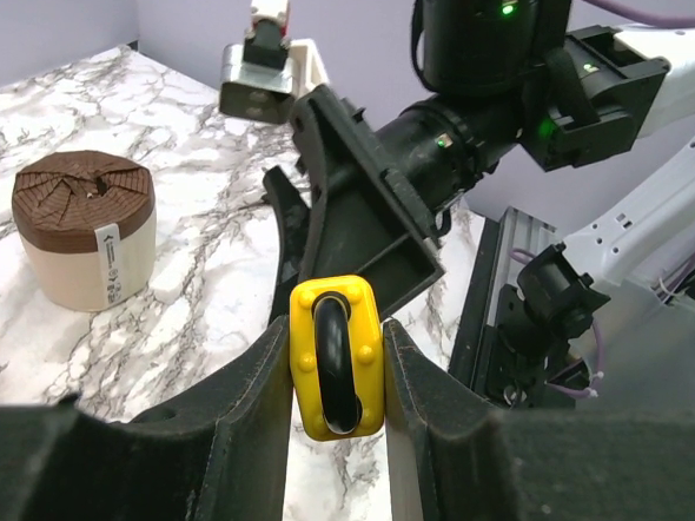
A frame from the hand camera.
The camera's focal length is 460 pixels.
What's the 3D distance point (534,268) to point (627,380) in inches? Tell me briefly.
Approximately 9.5 inches.
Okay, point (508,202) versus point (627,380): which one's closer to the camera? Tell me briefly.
Point (627,380) is the nearer one.
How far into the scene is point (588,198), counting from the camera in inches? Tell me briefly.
That's 29.4 inches.
